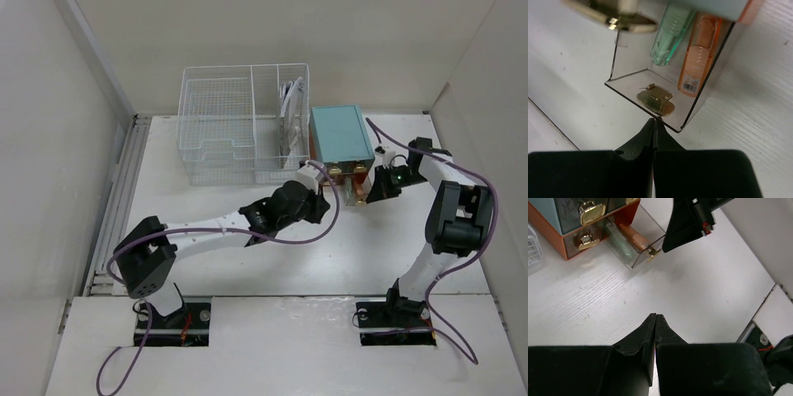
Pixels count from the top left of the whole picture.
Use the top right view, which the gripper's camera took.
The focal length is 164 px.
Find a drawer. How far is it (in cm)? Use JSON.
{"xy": [652, 78], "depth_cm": 19.2}
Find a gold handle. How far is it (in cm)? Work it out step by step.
Location: (655, 99)
Edge pixels: (643, 90), (674, 110)
Size in the image = √((674 − 643)² + (110 − 90)²) = 37 px
True size ≈ 3.6 cm
Distance from the camera = focal length × true size ÷ size in the image = 164 × 3.6 ÷ 37 = 16.0 cm
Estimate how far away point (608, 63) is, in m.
0.24
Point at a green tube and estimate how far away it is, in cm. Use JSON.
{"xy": [670, 37], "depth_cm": 16.0}
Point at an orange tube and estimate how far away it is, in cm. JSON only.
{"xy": [698, 62], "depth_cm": 14.9}
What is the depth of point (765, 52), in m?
0.14
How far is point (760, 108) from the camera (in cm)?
15.4
